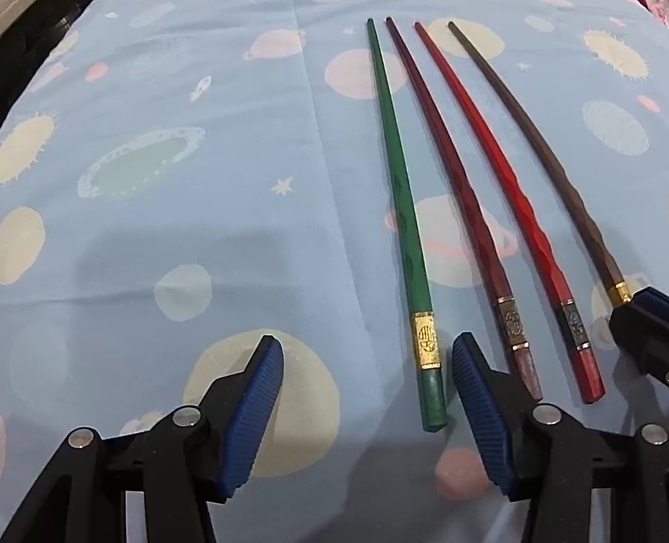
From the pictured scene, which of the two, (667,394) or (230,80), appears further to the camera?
(230,80)

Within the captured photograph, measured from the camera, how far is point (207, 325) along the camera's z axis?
0.137 meters

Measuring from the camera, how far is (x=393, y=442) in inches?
4.58

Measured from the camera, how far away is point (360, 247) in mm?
148

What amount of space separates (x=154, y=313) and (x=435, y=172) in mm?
133

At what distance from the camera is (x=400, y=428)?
0.388 feet

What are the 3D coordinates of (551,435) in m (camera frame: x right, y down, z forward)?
(0.045, 0.036, 0.067)

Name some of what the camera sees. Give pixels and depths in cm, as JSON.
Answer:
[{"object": "green chopstick", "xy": [402, 211], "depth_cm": 15.1}, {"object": "blue spotted cloth", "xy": [146, 211], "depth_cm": 16.1}]

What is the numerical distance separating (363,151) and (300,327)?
0.280ft

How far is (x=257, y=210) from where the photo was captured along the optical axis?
15.8cm

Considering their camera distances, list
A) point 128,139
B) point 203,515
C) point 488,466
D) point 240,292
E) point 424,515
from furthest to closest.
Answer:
point 128,139 > point 240,292 > point 424,515 > point 488,466 > point 203,515

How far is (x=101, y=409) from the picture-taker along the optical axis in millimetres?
123

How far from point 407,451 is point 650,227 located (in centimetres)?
15.8

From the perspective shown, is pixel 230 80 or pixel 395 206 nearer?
pixel 395 206

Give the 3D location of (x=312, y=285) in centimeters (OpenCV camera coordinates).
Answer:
(-0.8, 0.5, 14.2)

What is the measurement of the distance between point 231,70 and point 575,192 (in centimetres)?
20.2

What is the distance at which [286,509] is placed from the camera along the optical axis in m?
0.108

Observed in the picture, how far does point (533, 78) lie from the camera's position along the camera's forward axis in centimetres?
19.1
